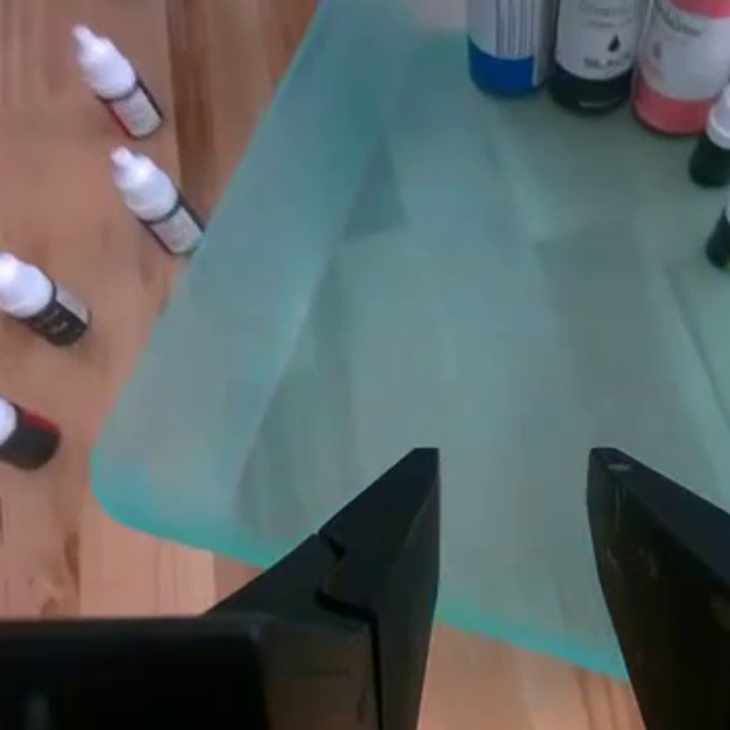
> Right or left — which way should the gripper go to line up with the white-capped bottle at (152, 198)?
Left
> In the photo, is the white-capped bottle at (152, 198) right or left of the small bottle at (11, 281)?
Right
